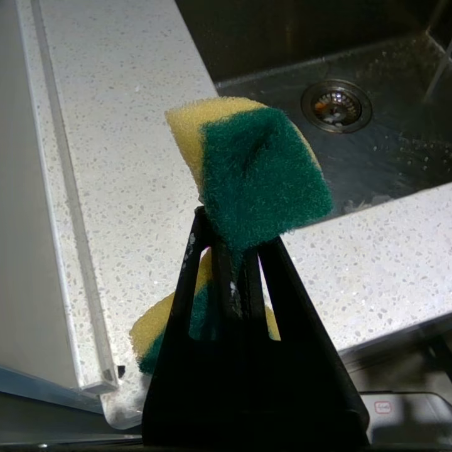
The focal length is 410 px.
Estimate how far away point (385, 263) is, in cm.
31.8
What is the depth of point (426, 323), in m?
0.295
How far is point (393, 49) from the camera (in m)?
0.720
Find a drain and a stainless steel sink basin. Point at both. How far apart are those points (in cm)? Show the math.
Drain: at (334, 102), depth ≈ 68.3 cm
Stainless steel sink basin: at (398, 143), depth ≈ 64.0 cm
Difference across the image ≈ 11.7 cm
Depth difference = 68.3 − 64.0 = 4.3 cm
Straight-line distance = √(difference across the image² + depth difference²) = √(11.7² + 4.3²) = 12.5 cm
